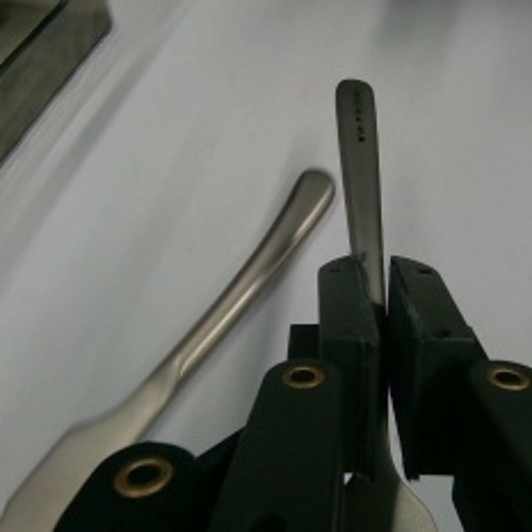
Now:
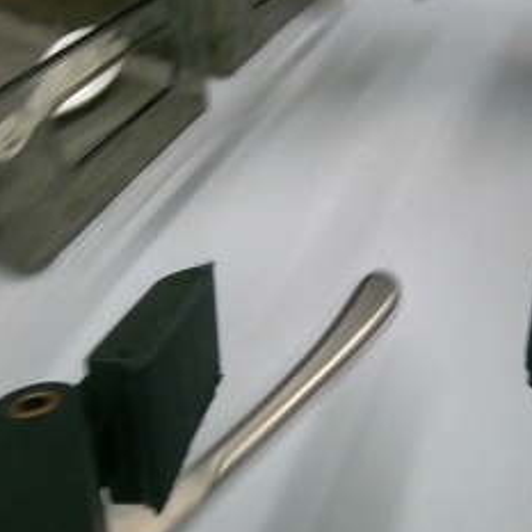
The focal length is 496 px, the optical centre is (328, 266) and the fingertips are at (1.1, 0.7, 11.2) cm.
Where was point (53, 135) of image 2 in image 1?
out of view
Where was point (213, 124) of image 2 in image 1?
[121, 44]
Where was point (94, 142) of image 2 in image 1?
out of view
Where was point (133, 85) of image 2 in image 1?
[23, 9]
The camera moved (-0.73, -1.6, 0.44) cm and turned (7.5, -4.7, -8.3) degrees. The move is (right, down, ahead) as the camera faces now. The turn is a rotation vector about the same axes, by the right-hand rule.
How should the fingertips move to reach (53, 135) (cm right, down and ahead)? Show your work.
In image 1: out of view, so can't triangulate
Depth by eye ≈ 18.6 cm
Right of the camera = (x - centre x) × depth / focal length = (53 - 328) × 18.6 / 496 = -10.3 cm
Down from the camera = (y - centre y) × depth / focal length = (135 - 266) × 18.6 / 496 = -4.9 cm
Offset = (right, down, depth) - fingertips = (-10.3, -4.9, 18.6) - (1.1, 0.7, 11.2) = (-11.4, -5.6, 7.4) cm
Would the fingertips close on that exact spot? no
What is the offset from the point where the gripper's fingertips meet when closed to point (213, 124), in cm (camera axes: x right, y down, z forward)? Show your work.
In image 1: (121, 44)
Lens distortion: small, but the point shifts too little to triangulate reliably
Depth by eye ≈ 28.3 cm
Right of the camera = (x - centre x) × depth / focal length = (213 - 328) × 28.3 / 496 = -6.6 cm
Down from the camera = (y - centre y) × depth / focal length = (124 - 266) × 28.3 / 496 = -8.1 cm
Offset = (right, down, depth) - fingertips = (-6.6, -8.1, 28.3) - (1.1, 0.7, 11.2) = (-7.7, -8.8, 17.1) cm
Would the fingertips close on that exact spot? no
